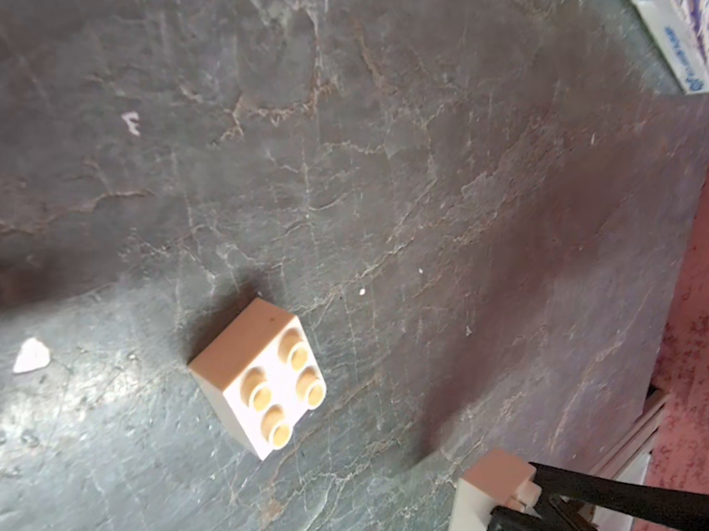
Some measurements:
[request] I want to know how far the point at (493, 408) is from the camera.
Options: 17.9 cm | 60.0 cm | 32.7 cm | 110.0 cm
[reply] 32.7 cm
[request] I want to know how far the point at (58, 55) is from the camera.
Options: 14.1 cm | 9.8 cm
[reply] 9.8 cm
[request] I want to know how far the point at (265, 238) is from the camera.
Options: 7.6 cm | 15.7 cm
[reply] 15.7 cm
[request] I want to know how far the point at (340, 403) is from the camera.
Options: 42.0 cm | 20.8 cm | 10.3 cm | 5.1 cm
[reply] 20.8 cm
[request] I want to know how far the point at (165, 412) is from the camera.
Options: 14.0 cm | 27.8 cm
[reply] 14.0 cm
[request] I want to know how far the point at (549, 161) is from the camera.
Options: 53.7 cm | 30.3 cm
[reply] 30.3 cm
